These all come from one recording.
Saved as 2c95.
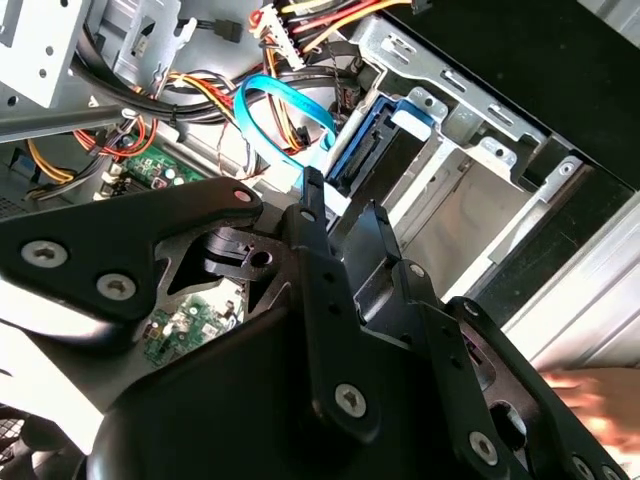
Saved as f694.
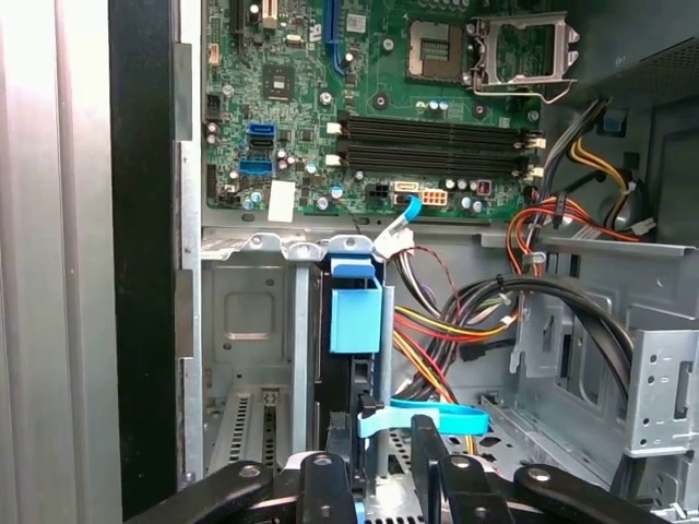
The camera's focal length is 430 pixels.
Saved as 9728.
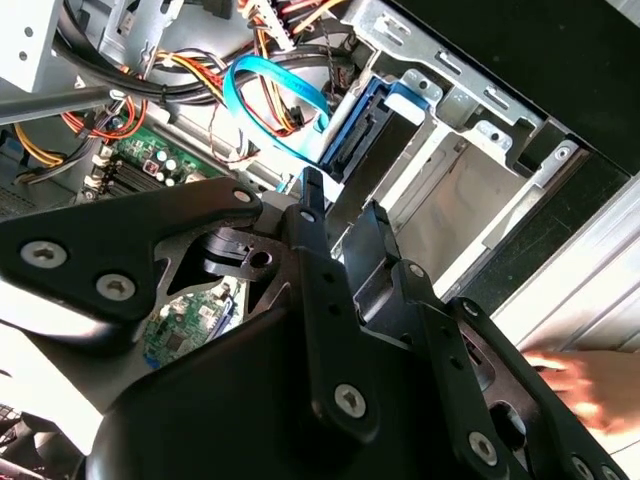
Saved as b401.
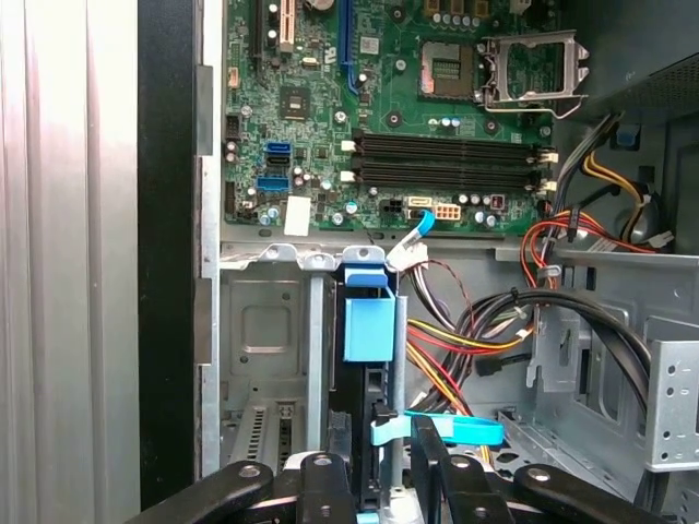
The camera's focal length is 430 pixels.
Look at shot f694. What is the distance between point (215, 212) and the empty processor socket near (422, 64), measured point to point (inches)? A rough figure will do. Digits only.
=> 7
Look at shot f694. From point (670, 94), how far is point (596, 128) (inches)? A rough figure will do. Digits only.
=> 2
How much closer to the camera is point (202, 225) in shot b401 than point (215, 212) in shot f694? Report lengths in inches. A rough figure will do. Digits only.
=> 6
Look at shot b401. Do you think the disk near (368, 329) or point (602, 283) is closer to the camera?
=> disk near (368, 329)
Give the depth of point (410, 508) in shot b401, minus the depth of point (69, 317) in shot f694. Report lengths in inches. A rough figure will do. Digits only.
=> -3
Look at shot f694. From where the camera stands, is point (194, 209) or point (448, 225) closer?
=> point (194, 209)
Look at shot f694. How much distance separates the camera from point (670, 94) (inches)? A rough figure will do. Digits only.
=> 12
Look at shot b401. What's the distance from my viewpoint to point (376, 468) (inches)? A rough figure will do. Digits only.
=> 7
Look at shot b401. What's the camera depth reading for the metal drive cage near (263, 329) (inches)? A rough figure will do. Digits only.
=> 13
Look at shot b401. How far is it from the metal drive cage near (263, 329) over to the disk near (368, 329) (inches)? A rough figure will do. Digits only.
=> 7
